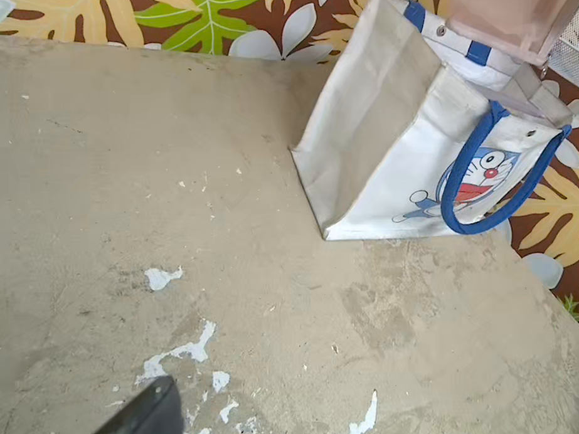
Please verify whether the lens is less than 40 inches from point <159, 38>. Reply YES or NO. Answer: YES.
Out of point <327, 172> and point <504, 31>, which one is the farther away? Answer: Comparing point <504, 31> and point <327, 172>, the more distant object is point <327, 172>.
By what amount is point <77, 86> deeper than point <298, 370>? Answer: The difference in camera distance, point <77, 86> minus point <298, 370>, is 4.7 inches.
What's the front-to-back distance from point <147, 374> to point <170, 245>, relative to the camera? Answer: How much farther point <170, 245> is than point <147, 374> from the camera: 2.9 inches.
